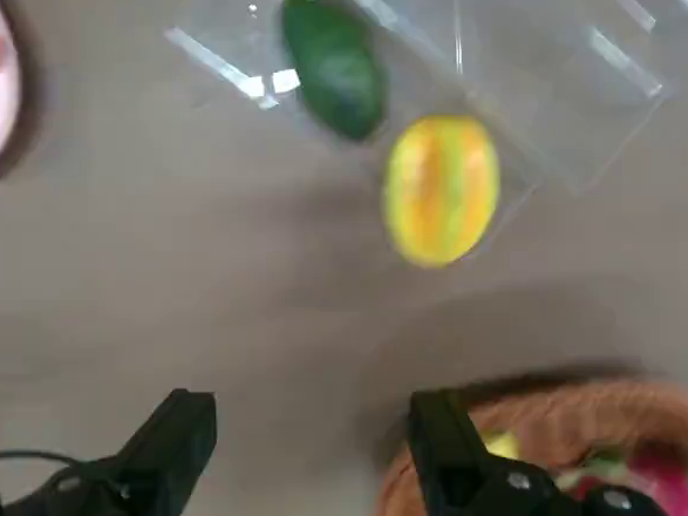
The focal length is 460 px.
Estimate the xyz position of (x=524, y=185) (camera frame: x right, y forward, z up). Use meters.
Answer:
(0.155, 0.387, 0.062)

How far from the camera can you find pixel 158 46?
0.343 m

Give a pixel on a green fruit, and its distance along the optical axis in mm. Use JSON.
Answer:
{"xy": [335, 67], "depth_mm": 274}

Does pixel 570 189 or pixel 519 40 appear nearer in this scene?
pixel 519 40

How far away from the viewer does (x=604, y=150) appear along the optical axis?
38.1 centimetres

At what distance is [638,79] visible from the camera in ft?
1.199

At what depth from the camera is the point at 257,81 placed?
0.353 metres

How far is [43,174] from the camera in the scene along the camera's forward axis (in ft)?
1.204

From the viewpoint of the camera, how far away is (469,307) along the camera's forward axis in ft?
1.374

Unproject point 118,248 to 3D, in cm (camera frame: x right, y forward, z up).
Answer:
(-19.3, 38.8, 0.9)

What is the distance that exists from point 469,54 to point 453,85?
26 millimetres

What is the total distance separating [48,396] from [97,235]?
172 mm

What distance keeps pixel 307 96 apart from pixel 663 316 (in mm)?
392

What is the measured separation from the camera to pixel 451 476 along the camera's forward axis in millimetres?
99

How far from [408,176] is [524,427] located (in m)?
0.280

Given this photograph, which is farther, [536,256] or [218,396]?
[218,396]

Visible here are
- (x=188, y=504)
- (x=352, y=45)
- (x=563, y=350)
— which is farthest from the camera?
(x=188, y=504)

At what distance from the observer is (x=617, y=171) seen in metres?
0.387
